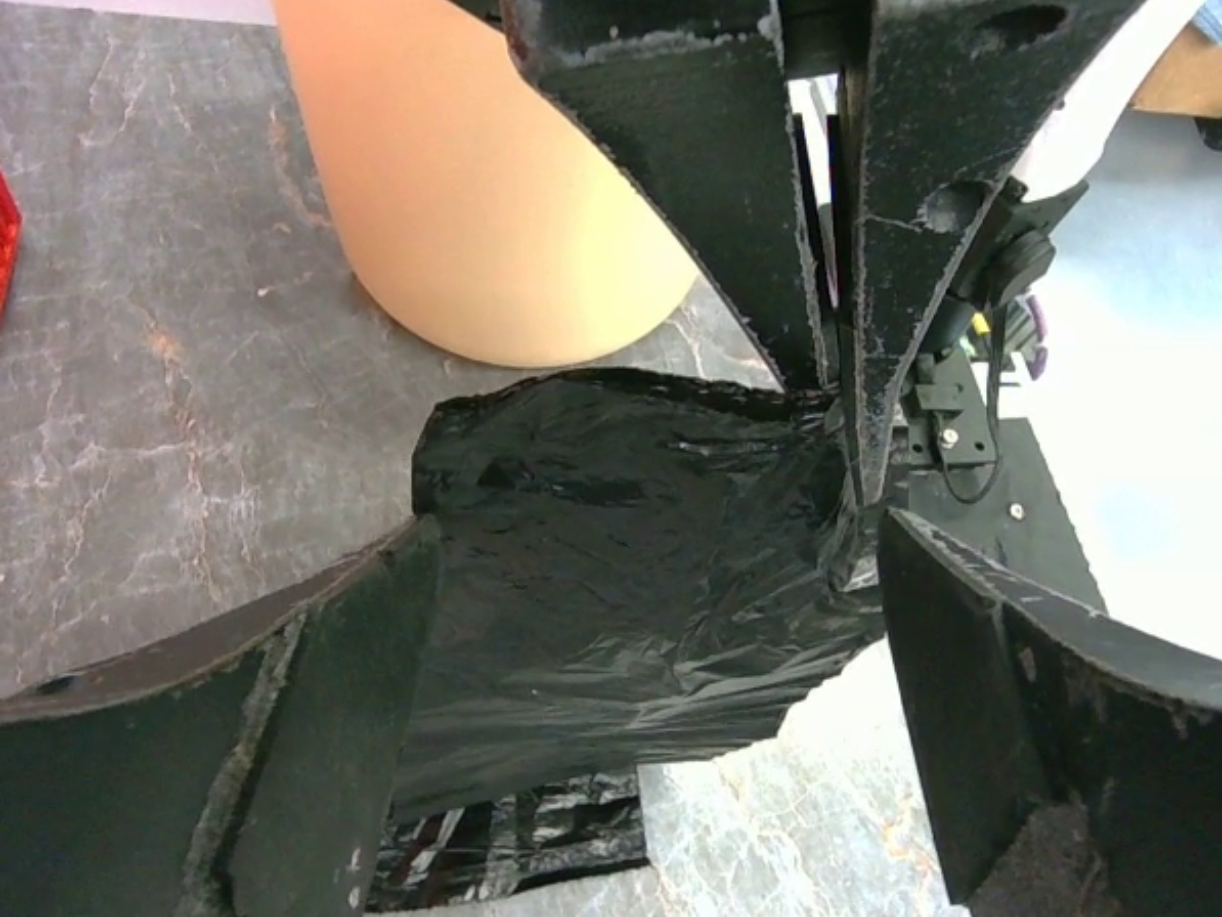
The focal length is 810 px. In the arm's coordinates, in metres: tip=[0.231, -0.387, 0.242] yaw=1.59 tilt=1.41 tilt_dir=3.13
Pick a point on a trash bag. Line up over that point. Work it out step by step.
Trash bag: pixel (651, 533)
Going straight down, the gripper lands at: (656, 533)
Offset right in the image: about 0.000 m
Offset up in the image: about 0.004 m
Image right, in the arm's axes = (cos(yaw), sin(yaw)) = (cos(1.59), sin(1.59)) = (-0.019, 1.000)
Image up, in the arm's axes = (-sin(yaw), cos(yaw)) = (-1.000, -0.019)
Move = offset right * image right + offset up * image up = 0.000 * (-0.019, 1.000) + 0.004 * (-1.000, -0.019) = (-0.004, 0.000) m
Goal = tip + move = (0.231, -0.387) + (-0.004, 0.000) = (0.227, -0.387) m
Length of the move = sqrt((-0.004)^2 + 0.000^2) = 0.004 m
Lined up before the move (within 0.02 m)? 0.004 < 0.02, so yes
